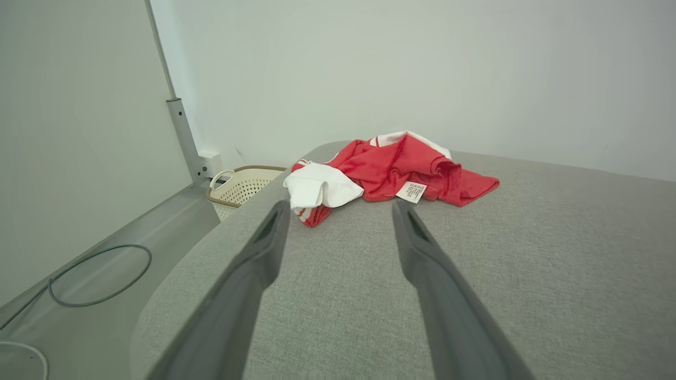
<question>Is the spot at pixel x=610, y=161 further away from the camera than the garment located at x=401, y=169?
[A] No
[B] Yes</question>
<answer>[B] Yes</answer>
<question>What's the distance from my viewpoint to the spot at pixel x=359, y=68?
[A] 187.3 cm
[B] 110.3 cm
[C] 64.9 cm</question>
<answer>[C] 64.9 cm</answer>
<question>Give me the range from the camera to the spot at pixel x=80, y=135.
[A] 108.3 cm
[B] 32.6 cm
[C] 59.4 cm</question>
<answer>[C] 59.4 cm</answer>
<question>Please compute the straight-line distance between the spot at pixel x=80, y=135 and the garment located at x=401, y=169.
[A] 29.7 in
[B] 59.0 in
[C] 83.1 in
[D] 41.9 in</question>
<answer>[A] 29.7 in</answer>
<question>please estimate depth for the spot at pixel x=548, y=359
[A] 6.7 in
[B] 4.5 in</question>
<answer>[A] 6.7 in</answer>
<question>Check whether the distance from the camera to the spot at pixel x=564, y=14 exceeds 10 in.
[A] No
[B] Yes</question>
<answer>[B] Yes</answer>
